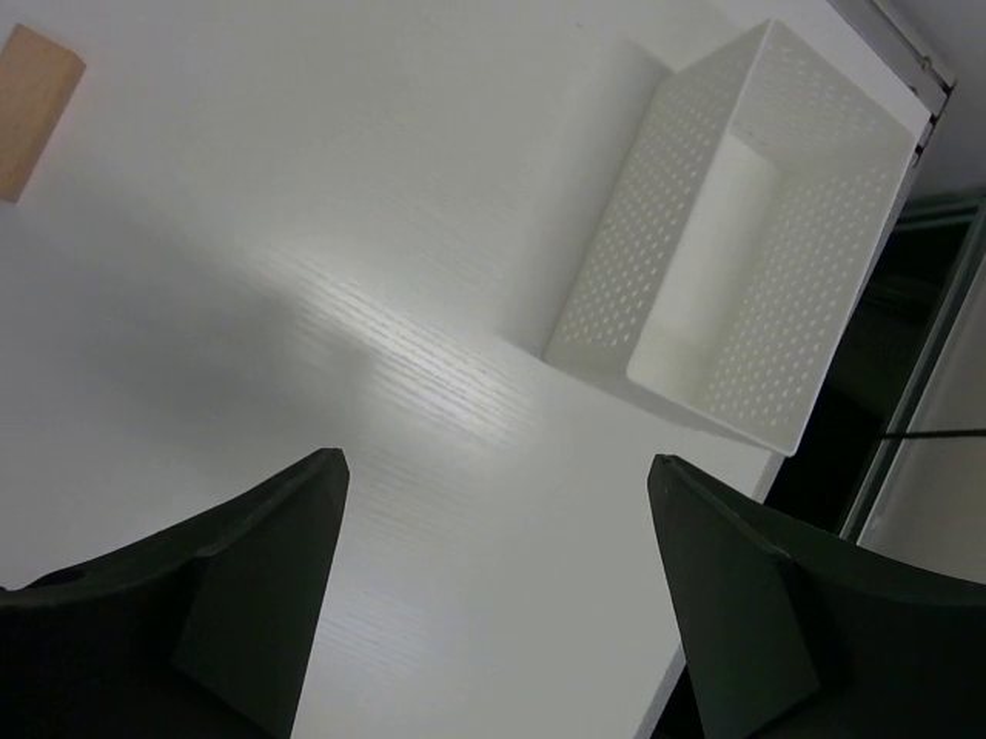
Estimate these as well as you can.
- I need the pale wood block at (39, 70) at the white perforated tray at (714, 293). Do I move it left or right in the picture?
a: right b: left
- a
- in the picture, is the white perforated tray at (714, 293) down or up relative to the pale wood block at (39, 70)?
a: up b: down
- b
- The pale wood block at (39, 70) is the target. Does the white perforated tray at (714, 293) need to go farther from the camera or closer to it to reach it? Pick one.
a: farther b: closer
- b
